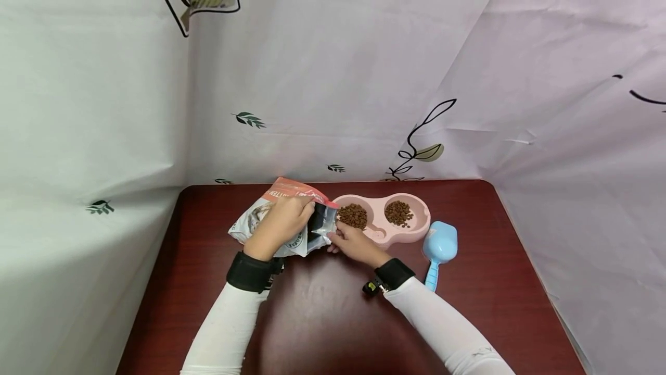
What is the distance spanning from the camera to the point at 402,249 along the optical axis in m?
0.671

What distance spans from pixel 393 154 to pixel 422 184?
22.9 centimetres

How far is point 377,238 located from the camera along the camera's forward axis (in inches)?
25.28

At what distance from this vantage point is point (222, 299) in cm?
36.4

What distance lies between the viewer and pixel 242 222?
58.3cm

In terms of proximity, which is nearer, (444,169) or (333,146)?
(333,146)

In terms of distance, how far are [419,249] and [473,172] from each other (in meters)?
0.313

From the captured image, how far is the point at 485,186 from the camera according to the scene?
30.62 inches

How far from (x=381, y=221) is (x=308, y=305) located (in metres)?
0.294

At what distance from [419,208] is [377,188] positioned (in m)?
0.162

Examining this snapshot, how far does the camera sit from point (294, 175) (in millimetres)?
722

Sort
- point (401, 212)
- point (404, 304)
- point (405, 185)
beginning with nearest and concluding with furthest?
1. point (404, 304)
2. point (401, 212)
3. point (405, 185)

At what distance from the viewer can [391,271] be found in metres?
0.463

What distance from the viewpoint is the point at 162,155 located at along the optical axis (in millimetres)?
453

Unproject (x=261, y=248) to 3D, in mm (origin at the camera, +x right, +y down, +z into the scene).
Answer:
(-115, 107, 386)

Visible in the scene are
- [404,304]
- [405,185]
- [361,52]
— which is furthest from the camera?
[405,185]

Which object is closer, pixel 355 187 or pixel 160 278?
pixel 160 278

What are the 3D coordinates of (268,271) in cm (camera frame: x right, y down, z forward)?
(-10.3, 14.8, 38.7)

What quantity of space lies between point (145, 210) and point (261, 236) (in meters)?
0.303

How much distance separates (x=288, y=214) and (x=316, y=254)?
0.866ft

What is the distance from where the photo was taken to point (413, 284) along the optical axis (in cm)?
44.7

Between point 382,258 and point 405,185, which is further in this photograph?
point 405,185

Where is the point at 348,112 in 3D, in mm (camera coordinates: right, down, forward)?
(31, -169, 485)
